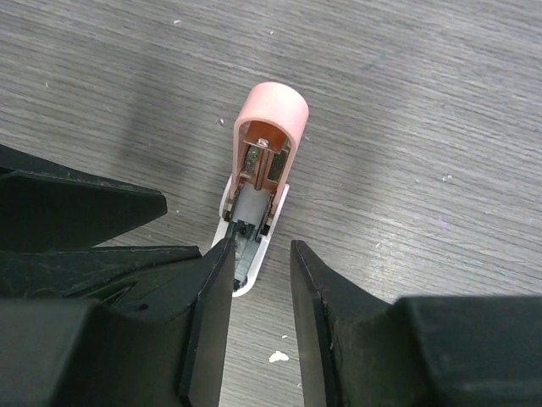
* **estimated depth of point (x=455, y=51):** 15.9 cm
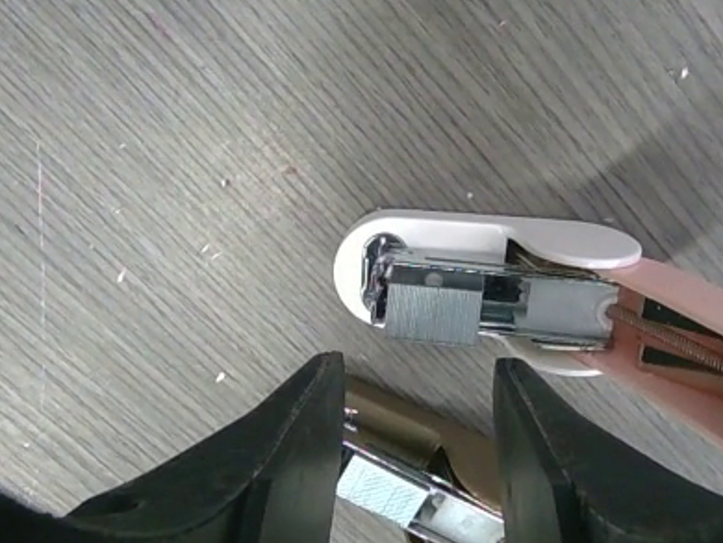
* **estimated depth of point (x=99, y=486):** 20.5 cm
